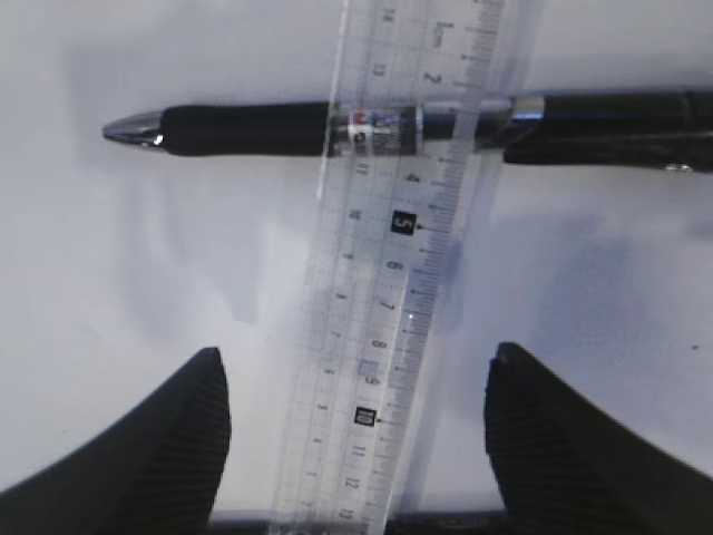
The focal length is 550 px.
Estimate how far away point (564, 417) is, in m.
0.09
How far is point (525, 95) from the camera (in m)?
0.11
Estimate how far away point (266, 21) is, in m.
0.12
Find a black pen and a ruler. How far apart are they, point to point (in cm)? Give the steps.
Black pen: at (660, 130), depth ≈ 10.5 cm
Ruler: at (390, 211), depth ≈ 12.3 cm
Gap in the image plane ≈ 5.2 cm
Depth gap = 12.3 - 10.5 = 1.8 cm
Total distance = sqrt(gap in the image plane^2 + depth gap^2) = sqrt(5.2^2 + 1.8^2) = 5.5 cm
